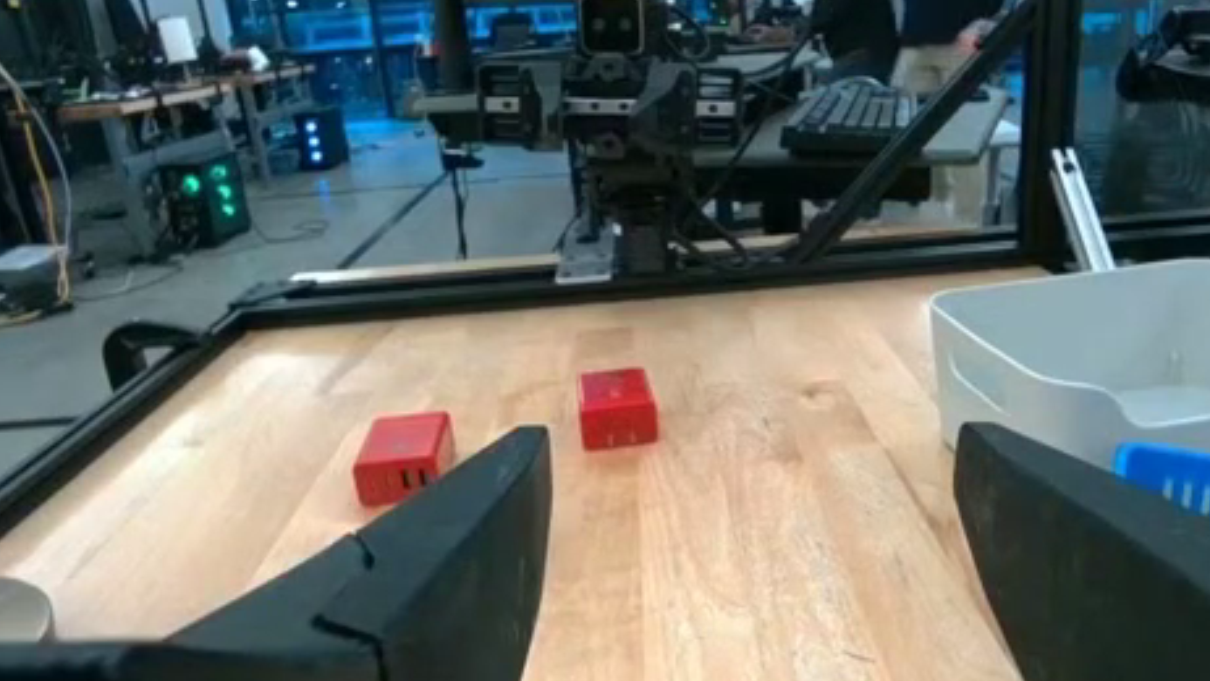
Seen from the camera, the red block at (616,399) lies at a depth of 519 millimetres.
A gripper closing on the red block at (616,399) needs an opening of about 44 millimetres.
